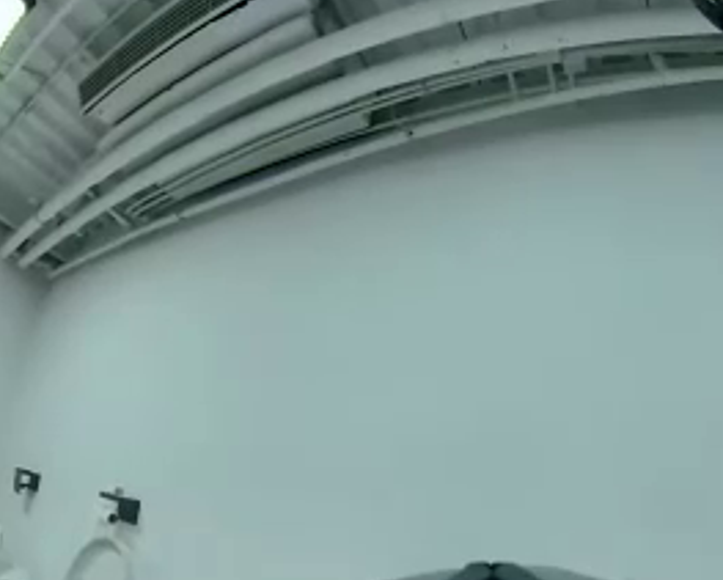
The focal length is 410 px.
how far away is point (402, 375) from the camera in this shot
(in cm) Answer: Approximately 114.2 centimeters.
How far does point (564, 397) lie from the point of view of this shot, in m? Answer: Approximately 0.871 meters.
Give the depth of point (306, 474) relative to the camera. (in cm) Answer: Approximately 113.5 centimeters.
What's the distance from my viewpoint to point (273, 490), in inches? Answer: Approximately 45.9 inches.
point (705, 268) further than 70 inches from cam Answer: No.
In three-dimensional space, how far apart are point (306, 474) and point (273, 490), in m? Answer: Approximately 0.128 meters.
